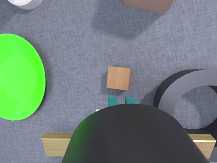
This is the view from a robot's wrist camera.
Moving straight along its axis, the tool tip reaches the level of the roll of tape located at (180,87) after 33 millimetres.
In this image, the roll of tape located at (180,87) sits on the gripper's right.
In the eye-in-hand camera, the up/down gap between the gripper's aim and the cube located at (118,78) is 3 millimetres up.
From the fingertips, the distance to the plate located at (19,78) comes to 245 millimetres.
